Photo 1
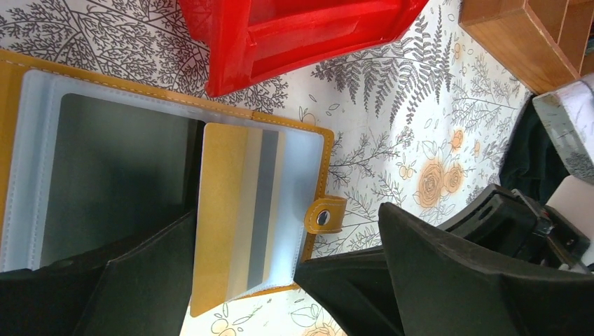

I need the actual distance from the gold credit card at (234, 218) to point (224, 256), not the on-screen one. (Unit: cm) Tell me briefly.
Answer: About 1.9cm.
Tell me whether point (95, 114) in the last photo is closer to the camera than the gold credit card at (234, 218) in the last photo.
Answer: yes
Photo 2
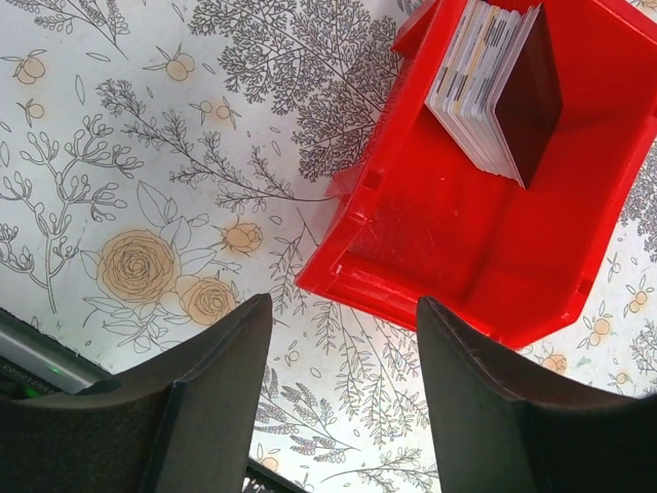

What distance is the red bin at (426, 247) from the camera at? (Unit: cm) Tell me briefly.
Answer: Close to 26.2cm.
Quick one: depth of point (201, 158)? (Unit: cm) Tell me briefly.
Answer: That's 23.7cm.
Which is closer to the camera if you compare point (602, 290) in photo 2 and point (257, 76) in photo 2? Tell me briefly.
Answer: Point (257, 76) in photo 2 is the nearer one.
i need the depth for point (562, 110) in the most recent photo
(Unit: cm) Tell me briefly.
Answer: Roughly 25.6cm from the viewpoint.
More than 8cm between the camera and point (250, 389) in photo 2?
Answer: yes
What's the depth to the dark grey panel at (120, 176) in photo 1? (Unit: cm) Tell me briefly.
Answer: 12.1cm from the camera.
